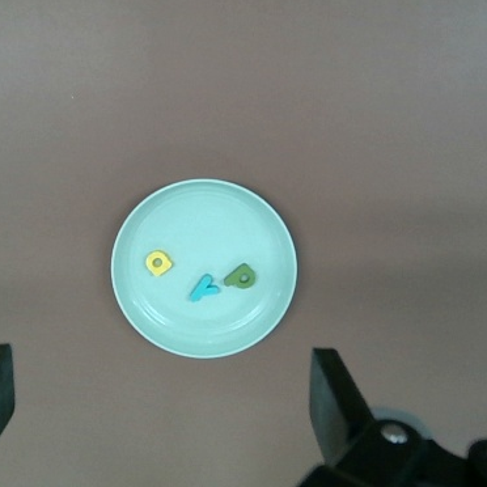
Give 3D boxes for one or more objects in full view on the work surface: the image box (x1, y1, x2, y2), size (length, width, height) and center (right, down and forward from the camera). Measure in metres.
1. turquoise plate: [111, 179, 297, 359], [0.194, 0.191, 0.019], [-0.044, 0.026, 0.560] m

